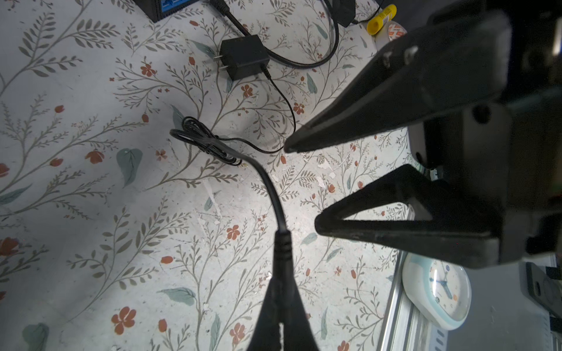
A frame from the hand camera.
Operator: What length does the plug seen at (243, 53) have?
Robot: ~0.056 metres
